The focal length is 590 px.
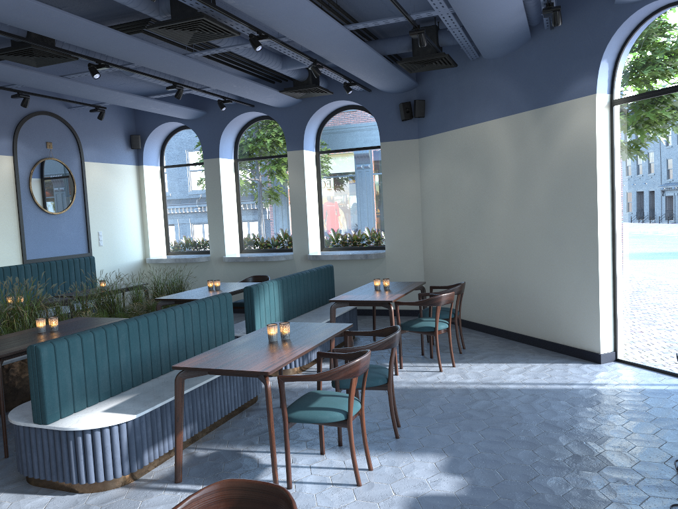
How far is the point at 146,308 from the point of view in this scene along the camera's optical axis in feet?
25.0

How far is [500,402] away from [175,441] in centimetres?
268

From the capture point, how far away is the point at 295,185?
31.4 feet

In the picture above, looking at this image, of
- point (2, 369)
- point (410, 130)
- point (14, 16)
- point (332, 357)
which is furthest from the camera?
point (410, 130)

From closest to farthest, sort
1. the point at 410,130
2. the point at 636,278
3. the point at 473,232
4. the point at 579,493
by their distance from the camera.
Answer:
the point at 579,493
the point at 636,278
the point at 473,232
the point at 410,130

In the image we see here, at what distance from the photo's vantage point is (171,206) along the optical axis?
437 inches

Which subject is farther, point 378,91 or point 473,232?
point 378,91

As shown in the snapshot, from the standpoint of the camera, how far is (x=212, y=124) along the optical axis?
10.0 meters

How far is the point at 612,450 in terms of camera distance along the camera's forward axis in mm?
3894

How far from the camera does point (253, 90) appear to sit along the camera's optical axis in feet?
26.8

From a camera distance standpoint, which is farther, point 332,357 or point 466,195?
point 466,195

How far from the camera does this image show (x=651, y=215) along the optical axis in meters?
5.51

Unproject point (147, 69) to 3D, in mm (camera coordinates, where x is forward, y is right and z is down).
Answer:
(7667, -2494, -2408)

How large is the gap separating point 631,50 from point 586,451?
12.5 ft

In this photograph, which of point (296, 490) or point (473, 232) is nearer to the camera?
point (296, 490)

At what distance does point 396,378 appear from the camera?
5802 millimetres

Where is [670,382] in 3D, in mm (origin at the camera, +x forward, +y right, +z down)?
(5238, 2956, 1137)

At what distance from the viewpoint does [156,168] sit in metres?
11.0

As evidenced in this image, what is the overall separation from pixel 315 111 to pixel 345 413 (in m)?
6.62

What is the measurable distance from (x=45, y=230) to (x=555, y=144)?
719cm

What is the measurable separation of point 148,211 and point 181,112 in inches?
84.3

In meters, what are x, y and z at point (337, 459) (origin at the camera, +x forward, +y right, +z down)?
(3.98, -0.01, 1.39)

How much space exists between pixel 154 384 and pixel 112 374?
14.8 inches
